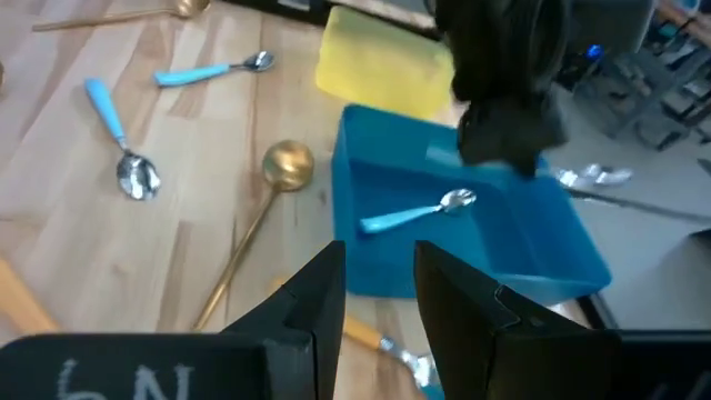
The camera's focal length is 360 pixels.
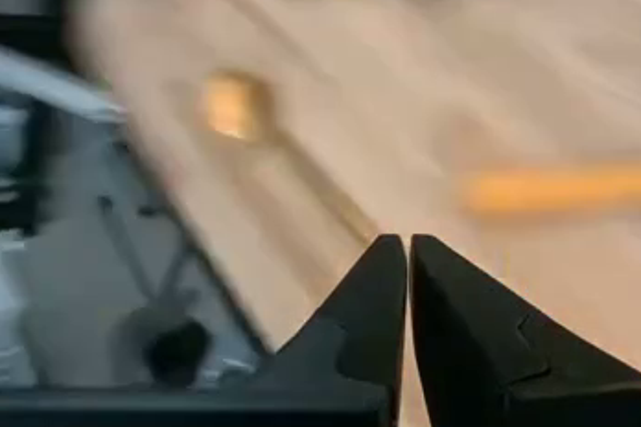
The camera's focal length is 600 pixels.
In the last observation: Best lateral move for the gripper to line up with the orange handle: right.
